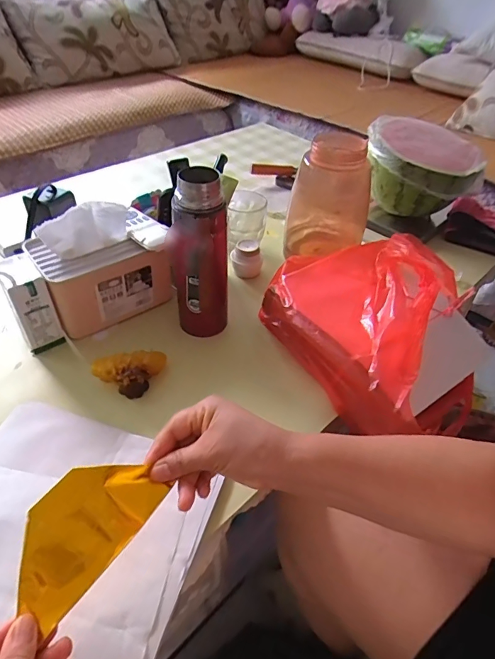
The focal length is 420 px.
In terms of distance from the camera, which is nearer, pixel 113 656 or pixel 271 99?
pixel 113 656

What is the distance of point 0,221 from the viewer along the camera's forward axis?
72.2 cm

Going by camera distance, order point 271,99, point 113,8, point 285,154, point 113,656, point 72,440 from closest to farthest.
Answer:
1. point 113,656
2. point 72,440
3. point 285,154
4. point 113,8
5. point 271,99

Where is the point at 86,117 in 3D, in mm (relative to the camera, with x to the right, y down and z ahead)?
(-497, -653, 1288)

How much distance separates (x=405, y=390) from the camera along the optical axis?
44.2cm

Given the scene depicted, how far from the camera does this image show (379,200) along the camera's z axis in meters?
0.772

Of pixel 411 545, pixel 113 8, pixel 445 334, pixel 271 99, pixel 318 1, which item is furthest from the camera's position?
pixel 271 99

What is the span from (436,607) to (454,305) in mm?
342

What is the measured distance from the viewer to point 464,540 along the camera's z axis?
1.136ft

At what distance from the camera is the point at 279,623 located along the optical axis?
0.729m

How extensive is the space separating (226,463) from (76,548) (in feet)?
0.420

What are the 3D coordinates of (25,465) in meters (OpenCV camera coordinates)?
(-0.225, 0.138, 0.423)

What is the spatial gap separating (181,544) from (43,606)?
0.115m

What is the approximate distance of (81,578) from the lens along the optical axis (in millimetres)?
314

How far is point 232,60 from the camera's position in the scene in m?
2.046

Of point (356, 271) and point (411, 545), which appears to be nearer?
point (411, 545)

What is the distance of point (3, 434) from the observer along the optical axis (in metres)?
0.447

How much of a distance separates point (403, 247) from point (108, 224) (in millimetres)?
382

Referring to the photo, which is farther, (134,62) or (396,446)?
(134,62)

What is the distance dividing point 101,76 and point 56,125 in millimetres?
534

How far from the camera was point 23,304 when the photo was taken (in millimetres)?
489

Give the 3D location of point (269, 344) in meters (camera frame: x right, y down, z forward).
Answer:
(0.031, 0.021, 0.575)

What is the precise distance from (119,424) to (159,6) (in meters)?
1.933
